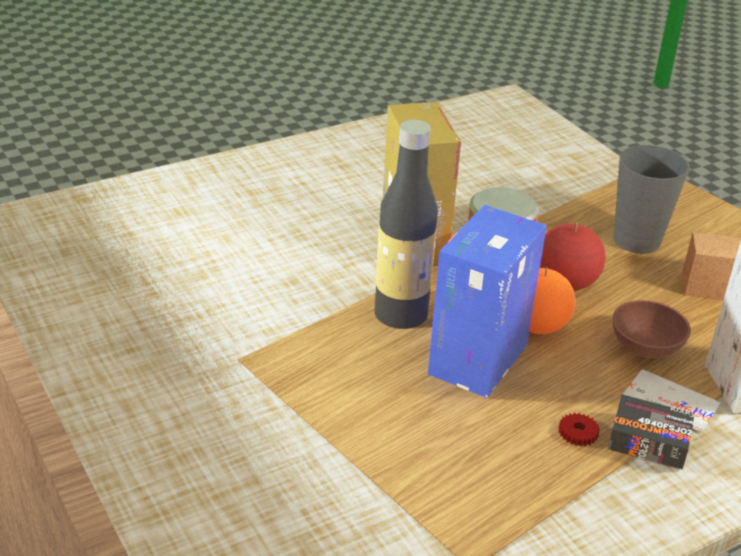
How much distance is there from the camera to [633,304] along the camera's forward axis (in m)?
1.218

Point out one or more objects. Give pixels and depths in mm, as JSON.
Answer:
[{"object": "bowl", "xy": [650, 328], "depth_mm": 1221}, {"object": "bottle", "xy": [407, 235], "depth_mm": 1140}]

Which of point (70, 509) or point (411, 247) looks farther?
point (411, 247)

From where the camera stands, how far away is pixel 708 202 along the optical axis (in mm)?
1454

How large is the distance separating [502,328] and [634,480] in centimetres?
18.9

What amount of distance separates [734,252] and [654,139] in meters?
2.169

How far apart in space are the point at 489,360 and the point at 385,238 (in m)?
0.169

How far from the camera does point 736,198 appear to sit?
10.134 ft

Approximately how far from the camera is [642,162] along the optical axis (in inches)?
53.10

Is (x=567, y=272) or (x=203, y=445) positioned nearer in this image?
(x=203, y=445)

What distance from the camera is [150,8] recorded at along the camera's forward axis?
3971 mm

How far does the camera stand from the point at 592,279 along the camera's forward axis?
1251mm

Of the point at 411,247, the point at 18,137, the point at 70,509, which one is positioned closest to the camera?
the point at 70,509

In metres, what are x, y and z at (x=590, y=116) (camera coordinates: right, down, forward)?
(0.678, -0.497, 3.443)

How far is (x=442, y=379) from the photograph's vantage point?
3.756 ft

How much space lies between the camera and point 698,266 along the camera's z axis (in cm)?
126.0

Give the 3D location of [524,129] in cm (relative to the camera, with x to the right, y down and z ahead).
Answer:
(22.1, -21.3, 159.9)

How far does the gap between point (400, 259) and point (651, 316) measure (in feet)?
0.956
